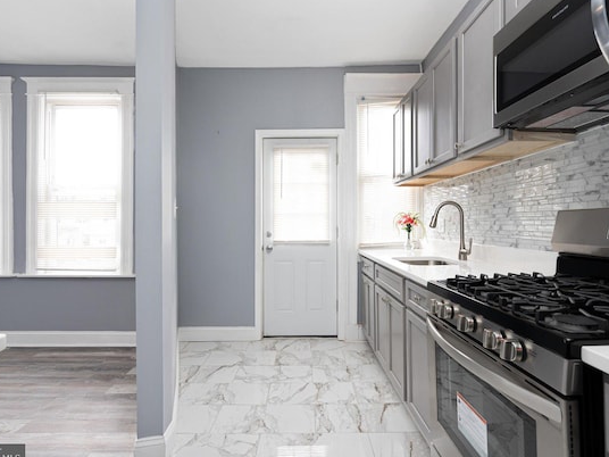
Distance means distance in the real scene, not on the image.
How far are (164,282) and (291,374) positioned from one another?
1.59 meters

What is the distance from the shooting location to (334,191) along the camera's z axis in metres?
4.21

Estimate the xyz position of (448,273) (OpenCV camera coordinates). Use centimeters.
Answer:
(78, 24, 219)

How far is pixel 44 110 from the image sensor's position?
410 centimetres

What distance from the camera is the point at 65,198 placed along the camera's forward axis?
13.5 ft

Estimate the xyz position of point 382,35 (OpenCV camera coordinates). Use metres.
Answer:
(0.68, -1.68, 3.52)

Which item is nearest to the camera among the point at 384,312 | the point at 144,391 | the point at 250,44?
the point at 144,391

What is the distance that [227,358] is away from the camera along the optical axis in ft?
11.9

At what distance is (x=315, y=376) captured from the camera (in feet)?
10.3

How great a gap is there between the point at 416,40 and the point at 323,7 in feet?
3.38

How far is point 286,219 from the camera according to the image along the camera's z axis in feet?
13.9

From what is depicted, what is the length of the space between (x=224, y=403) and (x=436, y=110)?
2.41 m

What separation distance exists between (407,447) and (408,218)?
2.25m

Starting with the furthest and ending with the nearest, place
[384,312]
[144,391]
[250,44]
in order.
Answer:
[250,44], [384,312], [144,391]

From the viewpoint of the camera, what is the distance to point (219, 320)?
4.19 m

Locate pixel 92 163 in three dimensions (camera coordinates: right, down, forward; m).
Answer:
(-2.13, -0.66, 4.10)

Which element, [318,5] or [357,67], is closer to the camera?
[318,5]

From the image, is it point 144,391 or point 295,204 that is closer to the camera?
point 144,391

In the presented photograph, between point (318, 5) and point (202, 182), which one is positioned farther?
point (202, 182)

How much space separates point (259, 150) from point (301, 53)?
1.01 m

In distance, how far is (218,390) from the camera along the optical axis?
9.60 feet

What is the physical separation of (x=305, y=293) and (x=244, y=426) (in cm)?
194

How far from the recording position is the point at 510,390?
1073 millimetres
